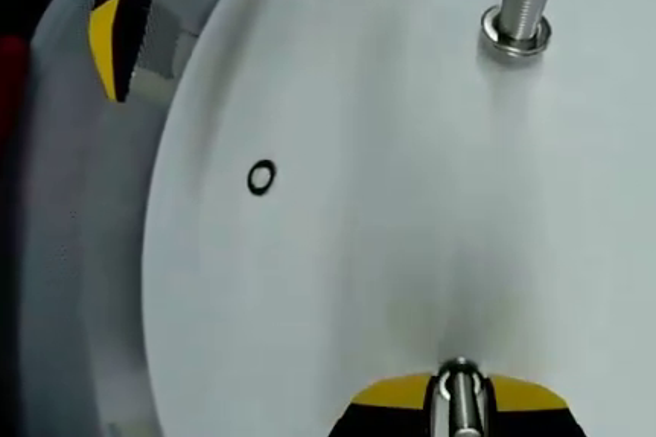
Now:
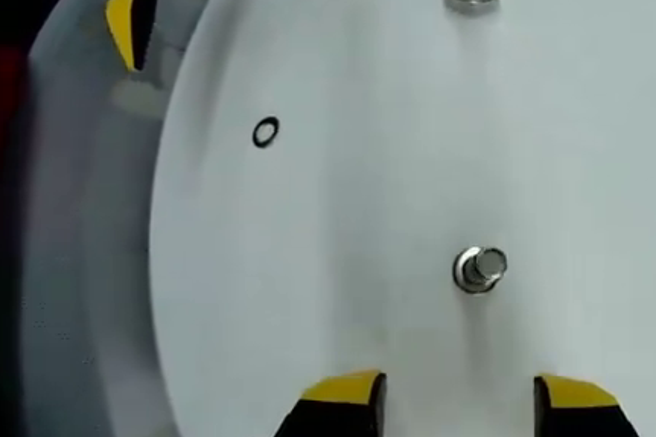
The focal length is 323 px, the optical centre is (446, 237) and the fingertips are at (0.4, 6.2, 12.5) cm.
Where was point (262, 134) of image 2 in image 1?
[258, 179]
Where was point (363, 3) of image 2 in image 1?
[386, 30]
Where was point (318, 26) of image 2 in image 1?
[333, 53]
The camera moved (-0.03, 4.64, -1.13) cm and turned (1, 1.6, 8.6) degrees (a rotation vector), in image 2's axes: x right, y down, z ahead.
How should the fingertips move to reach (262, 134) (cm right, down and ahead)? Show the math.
Match in image 1: (258, 179)
Lens distortion: too large to triangulate
Estimated depth ≈ 15.7 cm
Right of the camera ≈ -10.5 cm
Down from the camera ≈ -5.9 cm
Offset = (right, down, depth) - fingertips = (-10.5, -5.9, 15.7) - (0.4, 6.2, 12.5) = (-10.9, -12.1, 3.2) cm
Is that point where the fingertips would close? no
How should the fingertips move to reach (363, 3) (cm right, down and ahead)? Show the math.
Match in image 1: (386, 30)
Lens distortion: too large to triangulate
Estimated depth ≈ 17.0 cm
Right of the camera ≈ -5.6 cm
Down from the camera ≈ -15.6 cm
Offset = (right, down, depth) - fingertips = (-5.6, -15.6, 17.0) - (0.4, 6.2, 12.5) = (-6.0, -21.8, 4.5) cm
Is that point where the fingertips would close? no
